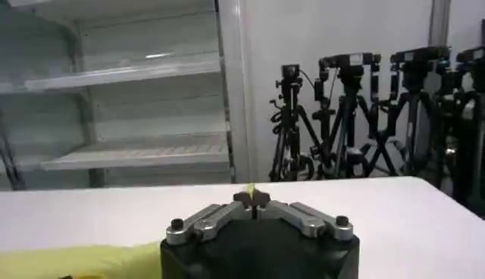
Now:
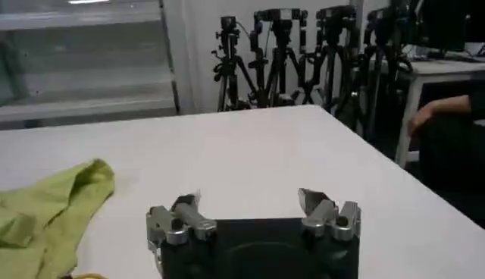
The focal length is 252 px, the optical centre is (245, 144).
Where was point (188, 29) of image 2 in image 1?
[246, 78]
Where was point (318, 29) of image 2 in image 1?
[393, 74]
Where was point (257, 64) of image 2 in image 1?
[321, 115]
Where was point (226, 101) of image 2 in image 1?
[285, 155]
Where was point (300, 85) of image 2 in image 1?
[372, 137]
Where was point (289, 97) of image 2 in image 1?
[359, 151]
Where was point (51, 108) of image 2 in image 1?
[110, 157]
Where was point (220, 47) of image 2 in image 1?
[280, 96]
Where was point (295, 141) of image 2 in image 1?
[408, 247]
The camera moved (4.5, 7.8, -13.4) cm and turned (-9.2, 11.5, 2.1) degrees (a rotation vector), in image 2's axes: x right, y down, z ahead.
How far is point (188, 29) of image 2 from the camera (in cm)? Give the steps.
In image 1: (246, 78)
Lens distortion: small
Without the rotation = (246, 78) rotated by (9.2, -11.5, -2.1) degrees = (190, 31)
Shift in x = 190 - 188 = 2 px, too small to triangulate
Estimated depth ≈ 150.3 cm
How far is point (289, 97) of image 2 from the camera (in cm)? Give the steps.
In image 1: (359, 151)
Lens distortion: small
Without the rotation = (359, 151) rotated by (9.2, -11.5, -2.1) degrees = (303, 108)
Shift in x = 303 - 289 = 14 px
Pixels from centre = 303 - 245 = 58 px
Depth = (focal length · move right - pixels from centre · move ahead) / shift = (252 · 4.5 - 58 · (-13.4)) / 14 = (1134 - (-777.2)) / 14 = 1911.2 / 14 = 136.5 cm
